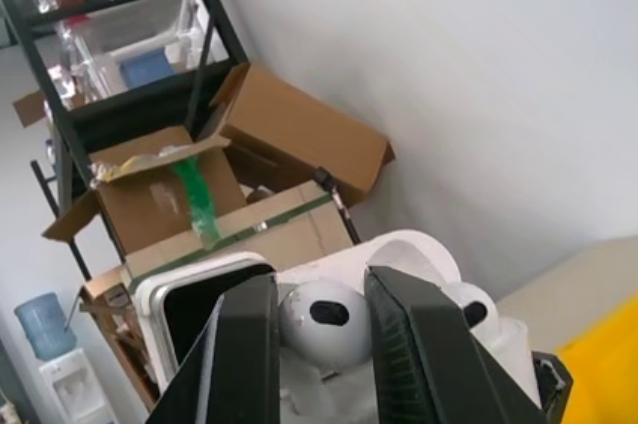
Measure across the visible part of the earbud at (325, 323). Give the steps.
Real size ~ 1.4 cm
Endpoints: (325, 280), (325, 369)
Apparent size = 369 - 280 = 89 px
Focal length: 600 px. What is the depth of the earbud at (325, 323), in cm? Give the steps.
Depth = focal length * real size / apparent size = 600 * 1.4 / 89 = 9.4 cm
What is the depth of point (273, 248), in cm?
105.6
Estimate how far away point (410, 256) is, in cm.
13.9
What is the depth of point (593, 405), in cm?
35.1
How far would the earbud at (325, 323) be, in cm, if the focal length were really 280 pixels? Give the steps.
Depth = focal length * real size / apparent size = 280 * 1.4 / 89 = 4.4 cm
